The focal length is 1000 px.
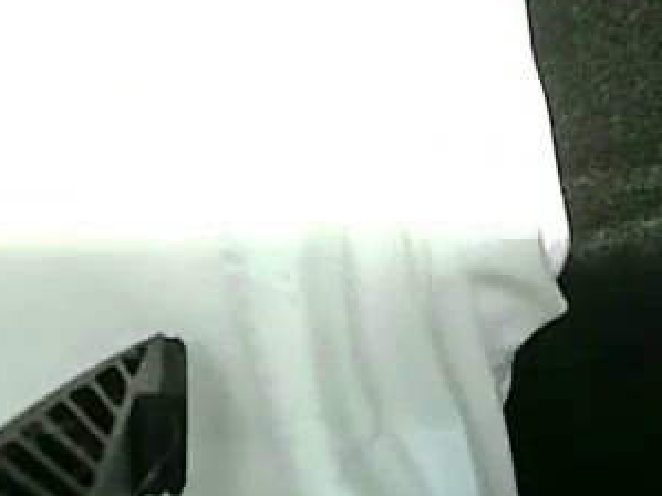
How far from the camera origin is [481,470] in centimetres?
15.0

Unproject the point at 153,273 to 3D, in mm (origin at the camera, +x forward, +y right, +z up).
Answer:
(147, -26, -4)

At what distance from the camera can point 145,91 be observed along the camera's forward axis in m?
0.143

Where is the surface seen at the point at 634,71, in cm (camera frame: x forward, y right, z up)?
(15.2, 4.4, 2.6)

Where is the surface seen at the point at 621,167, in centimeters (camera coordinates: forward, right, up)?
(15.6, 4.3, 1.2)

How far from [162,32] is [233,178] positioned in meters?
0.023

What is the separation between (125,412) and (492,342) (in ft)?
0.194

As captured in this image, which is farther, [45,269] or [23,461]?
[45,269]

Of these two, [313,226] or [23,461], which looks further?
[313,226]

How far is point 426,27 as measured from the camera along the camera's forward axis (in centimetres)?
14.3

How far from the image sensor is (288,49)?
0.141 metres

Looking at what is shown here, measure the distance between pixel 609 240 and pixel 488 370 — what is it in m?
0.028

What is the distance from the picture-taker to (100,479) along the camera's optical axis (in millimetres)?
104

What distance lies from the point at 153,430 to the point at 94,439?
0.010 meters

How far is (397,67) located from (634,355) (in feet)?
0.198

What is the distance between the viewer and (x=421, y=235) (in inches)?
5.70

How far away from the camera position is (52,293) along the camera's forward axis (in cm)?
15.0

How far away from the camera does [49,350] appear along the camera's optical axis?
150mm

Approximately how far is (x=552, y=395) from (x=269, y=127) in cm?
6.4

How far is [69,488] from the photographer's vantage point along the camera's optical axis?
10.1 cm
